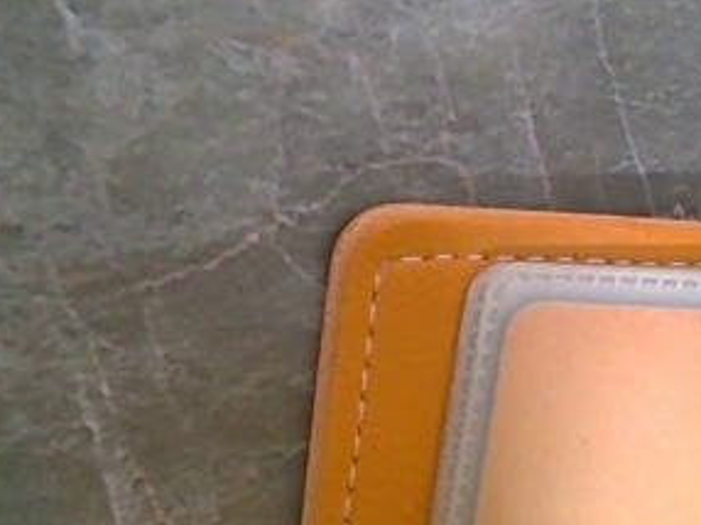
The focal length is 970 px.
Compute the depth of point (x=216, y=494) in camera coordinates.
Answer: roughly 8.0 cm
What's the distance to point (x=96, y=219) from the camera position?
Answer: roughly 7.1 cm
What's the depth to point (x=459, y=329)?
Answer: roughly 8.0 cm
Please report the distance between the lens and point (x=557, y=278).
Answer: roughly 8.0 cm
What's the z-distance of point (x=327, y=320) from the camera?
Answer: roughly 7.9 cm
